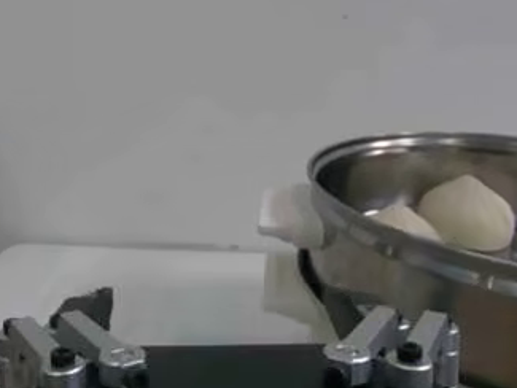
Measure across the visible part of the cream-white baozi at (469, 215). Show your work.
True span ≈ 6.9 cm
Edges: (439, 185), (503, 249)
Apparent span = √((503 − 439)² + (249 − 185)²) = 91 px
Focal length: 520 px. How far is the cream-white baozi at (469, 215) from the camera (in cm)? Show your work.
Depth = focal length × true span ÷ apparent span = 520 × 6.9 ÷ 91 = 39.4 cm
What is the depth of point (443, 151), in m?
0.473
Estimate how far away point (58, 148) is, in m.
0.736
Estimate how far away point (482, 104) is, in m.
0.659
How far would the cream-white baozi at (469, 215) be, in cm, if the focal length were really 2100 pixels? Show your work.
Depth = focal length × true span ÷ apparent span = 2100 × 6.9 ÷ 91 = 159.2 cm
